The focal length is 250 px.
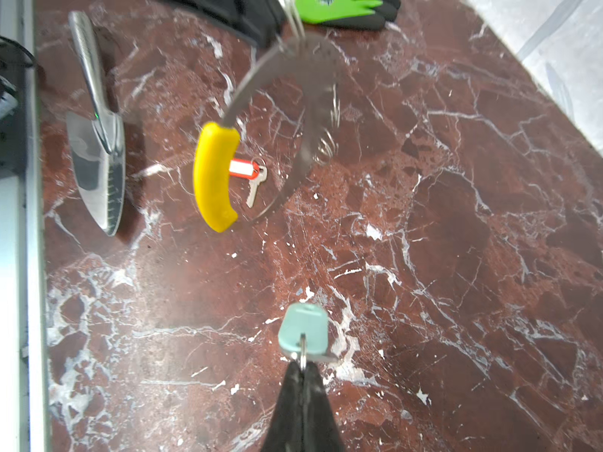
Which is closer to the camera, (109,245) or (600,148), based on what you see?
(109,245)

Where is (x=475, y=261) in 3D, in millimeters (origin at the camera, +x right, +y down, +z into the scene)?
(200, 38, 294)

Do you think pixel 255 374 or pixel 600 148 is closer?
pixel 255 374

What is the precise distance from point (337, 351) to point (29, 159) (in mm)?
399

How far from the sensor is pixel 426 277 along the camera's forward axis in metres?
0.282

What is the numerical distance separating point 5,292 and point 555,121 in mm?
711

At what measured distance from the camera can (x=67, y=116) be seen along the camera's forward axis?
11.77 inches

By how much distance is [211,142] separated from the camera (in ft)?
0.346

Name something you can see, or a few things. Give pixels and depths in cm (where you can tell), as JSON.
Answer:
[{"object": "mint-tagged key", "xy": [303, 327]}, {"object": "red-tagged key", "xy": [246, 168], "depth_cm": 30.7}]

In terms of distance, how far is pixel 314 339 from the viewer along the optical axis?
107 mm

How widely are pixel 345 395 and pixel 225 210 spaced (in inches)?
7.92

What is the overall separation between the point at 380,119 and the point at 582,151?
29.4 cm

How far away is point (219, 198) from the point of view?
128 mm

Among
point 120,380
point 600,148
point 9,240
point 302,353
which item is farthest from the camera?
point 600,148

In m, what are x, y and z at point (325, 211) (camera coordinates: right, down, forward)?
(0.027, -0.016, 0.300)

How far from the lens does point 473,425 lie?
23.6 centimetres

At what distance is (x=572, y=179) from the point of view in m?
0.350

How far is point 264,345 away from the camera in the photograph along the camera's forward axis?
9.60 inches
